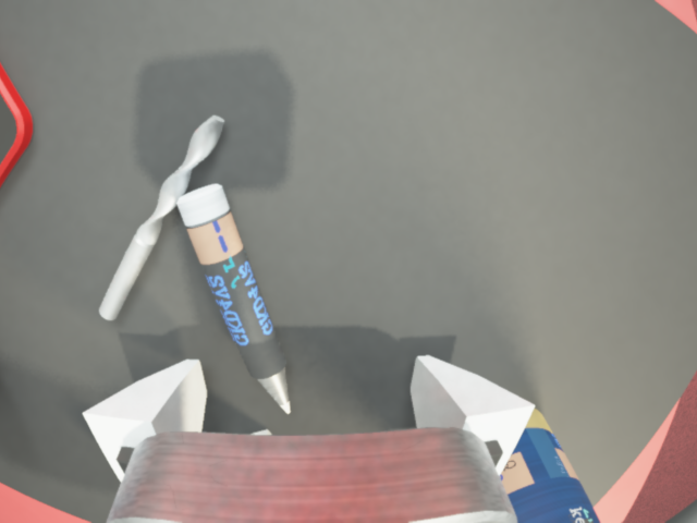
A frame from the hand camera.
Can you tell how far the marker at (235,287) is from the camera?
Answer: roughly 10.8 cm
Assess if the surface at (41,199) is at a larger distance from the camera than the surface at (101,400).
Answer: no
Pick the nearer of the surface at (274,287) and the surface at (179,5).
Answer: the surface at (179,5)
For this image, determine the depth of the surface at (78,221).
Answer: roughly 10.9 cm
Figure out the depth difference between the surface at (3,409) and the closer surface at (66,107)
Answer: roughly 5.2 cm
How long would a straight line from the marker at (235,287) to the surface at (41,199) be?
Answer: roughly 8.5 cm
